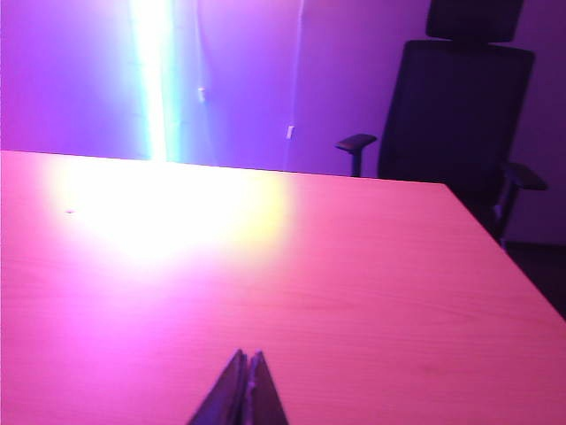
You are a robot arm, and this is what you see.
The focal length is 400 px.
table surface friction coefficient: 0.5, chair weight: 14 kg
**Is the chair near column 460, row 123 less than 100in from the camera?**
Yes.

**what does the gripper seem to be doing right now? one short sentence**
it's not holding anything and just seems to be hovering over a table, so no clear task is going on.

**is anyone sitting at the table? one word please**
no

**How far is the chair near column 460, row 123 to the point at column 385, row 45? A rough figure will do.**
~19in.

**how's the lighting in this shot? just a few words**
pink and purple tint, with overexposed glare

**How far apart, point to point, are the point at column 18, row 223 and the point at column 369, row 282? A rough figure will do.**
~17in.

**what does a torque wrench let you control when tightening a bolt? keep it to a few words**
how much torque is applied

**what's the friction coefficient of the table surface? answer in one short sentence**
the table surface has a friction coefficient of 0.5.

